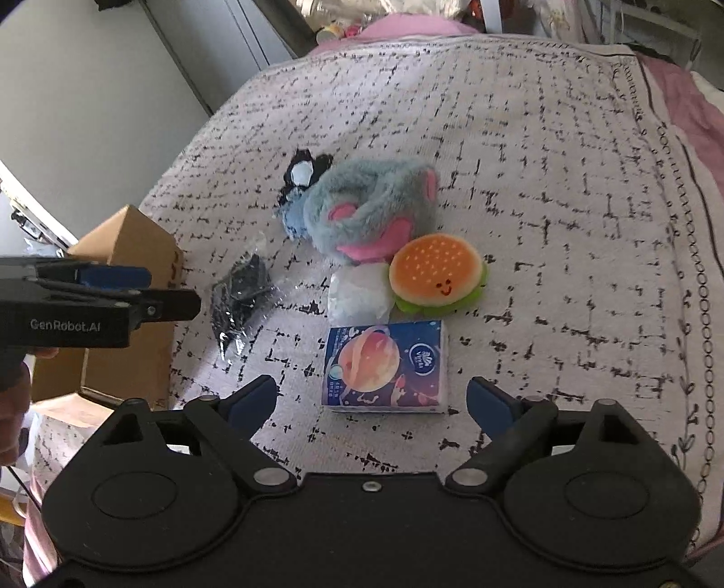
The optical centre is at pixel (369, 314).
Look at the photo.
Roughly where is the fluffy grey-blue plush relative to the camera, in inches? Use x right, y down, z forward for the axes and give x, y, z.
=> (0.0, -2.2, 8.0)
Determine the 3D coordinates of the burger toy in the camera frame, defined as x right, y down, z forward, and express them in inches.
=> (1.6, -0.6, 8.0)
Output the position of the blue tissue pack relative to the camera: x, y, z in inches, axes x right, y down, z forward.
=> (0.3, 1.5, 7.4)
